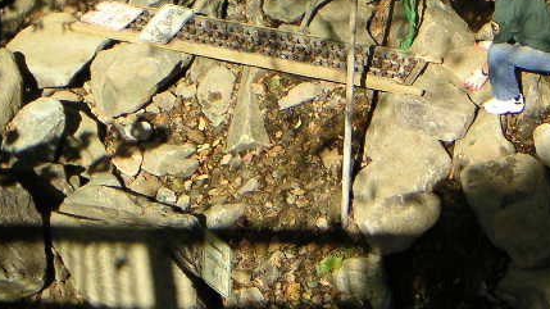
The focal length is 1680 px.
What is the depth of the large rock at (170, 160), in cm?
1083.2
